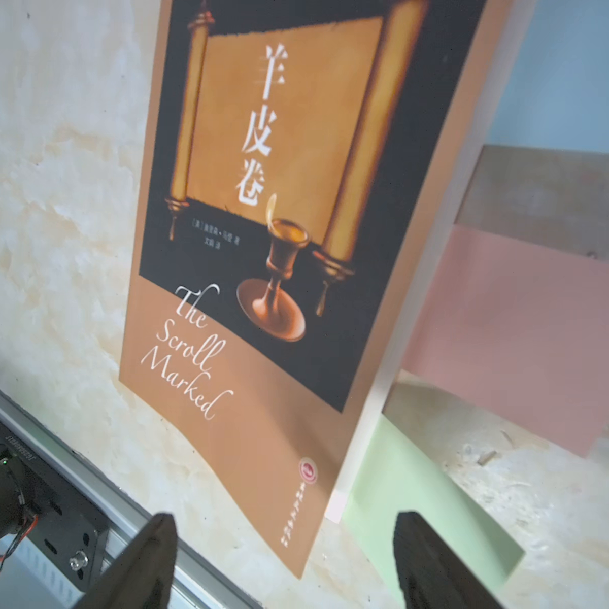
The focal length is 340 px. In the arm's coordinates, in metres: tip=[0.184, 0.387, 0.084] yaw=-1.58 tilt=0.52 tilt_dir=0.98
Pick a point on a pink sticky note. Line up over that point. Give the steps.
Pink sticky note: at (538, 331)
Going straight down, the gripper lands at: (345, 442)
Error right in the image ≈ 0.061 m
Error up in the image ≈ 0.042 m
Image right, in the arm's axes = (cos(yaw), sin(yaw)) = (cos(-1.58), sin(-1.58)) = (-0.009, -1.000)
Image up, in the arm's axes = (-sin(yaw), cos(yaw)) = (1.000, -0.009)
Move = error right · image right + error up · image up = 0.061 · (-0.009, -1.000) + 0.042 · (1.000, -0.009) = (0.041, -0.061) m
Goal = tip + move = (0.184, 0.387) + (0.041, -0.061) = (0.225, 0.326) m
Distance to move = √(0.041² + (-0.061)²) = 0.073 m
Lined up already (within 0.02 m)? 0.073 ≥ 0.02, so no
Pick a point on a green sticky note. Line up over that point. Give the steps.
Green sticky note: at (385, 474)
Going straight down, the gripper lands at: (345, 442)
Error right in the image ≈ 0.013 m
Error up in the image ≈ -0.019 m
Image right, in the arm's axes = (cos(yaw), sin(yaw)) = (cos(-1.58), sin(-1.58)) = (-0.009, -1.000)
Image up, in the arm's axes = (-sin(yaw), cos(yaw)) = (1.000, -0.009)
Move = error right · image right + error up · image up = 0.013 · (-0.009, -1.000) + (-0.019) · (1.000, -0.009) = (-0.019, -0.013) m
Goal = tip + move = (0.184, 0.387) + (-0.019, -0.013) = (0.165, 0.374) m
Distance to move = √((-0.019)² + (-0.013)²) = 0.023 m
Lined up already (within 0.02 m)? 0.023 ≥ 0.02, so no
